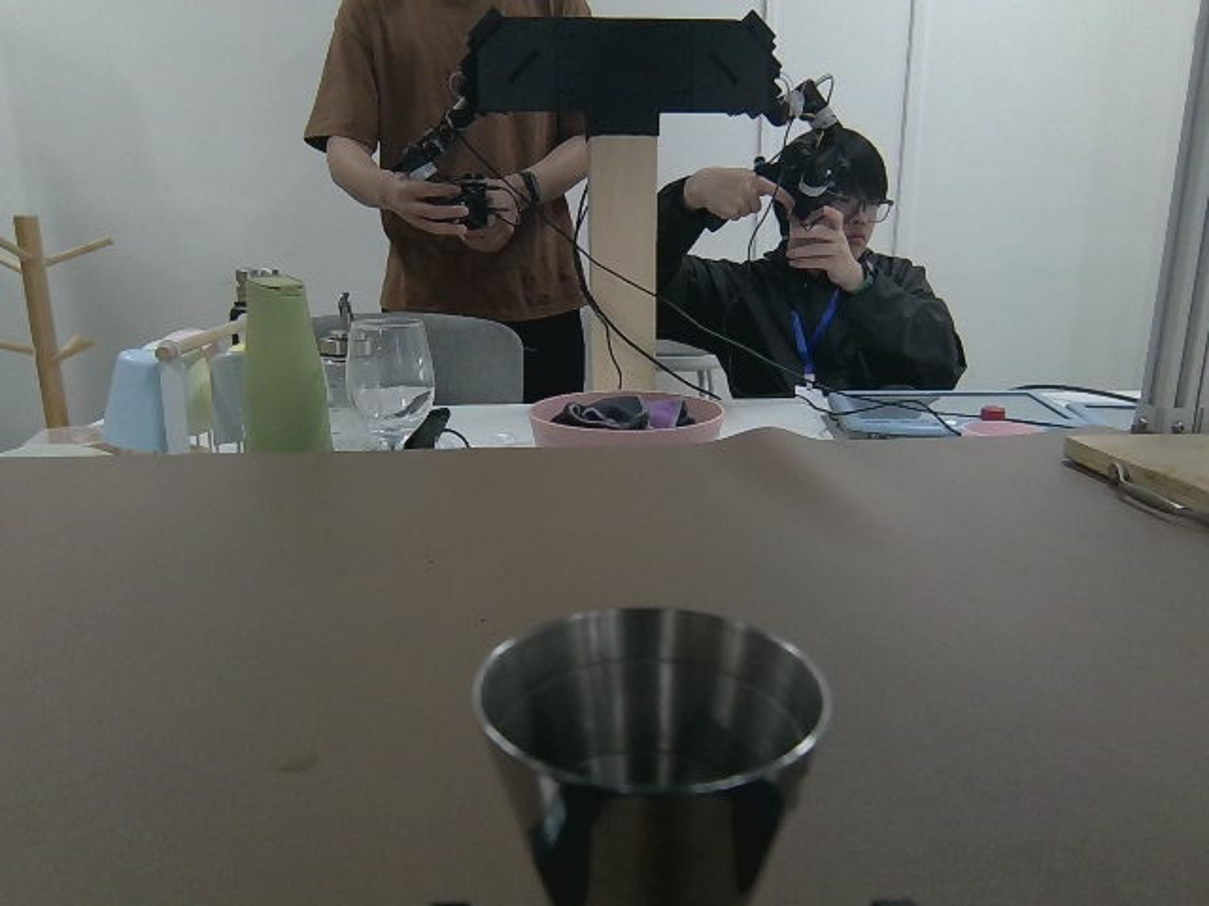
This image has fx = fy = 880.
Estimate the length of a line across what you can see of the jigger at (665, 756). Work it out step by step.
True size ~ 4.0 cm
Edge pixels: (493, 756), (809, 756)
Size in pixels = 809 - 493 = 316 px
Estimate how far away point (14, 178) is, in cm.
232.9
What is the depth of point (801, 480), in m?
0.61
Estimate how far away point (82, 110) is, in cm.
230.0
